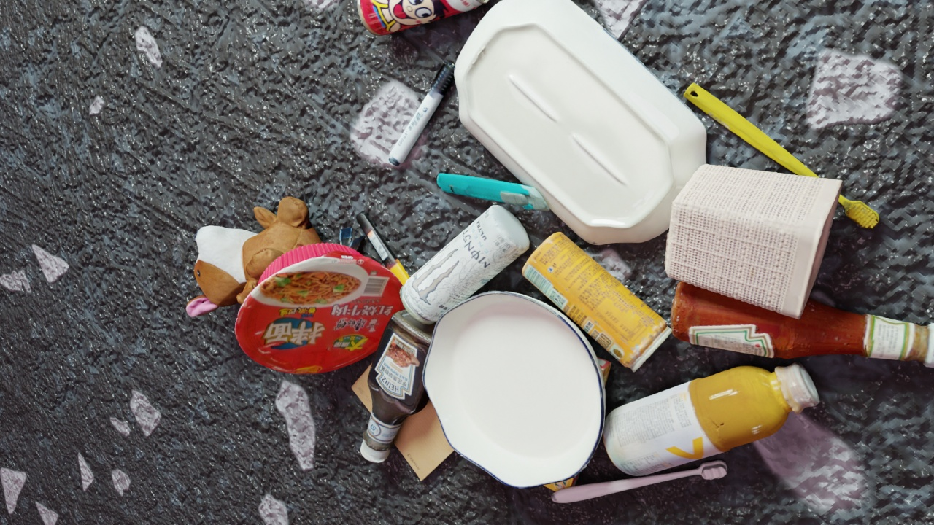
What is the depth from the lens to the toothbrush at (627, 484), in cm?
67.0
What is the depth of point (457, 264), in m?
0.68
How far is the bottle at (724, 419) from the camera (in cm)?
61.0
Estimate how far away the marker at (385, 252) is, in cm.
79.2
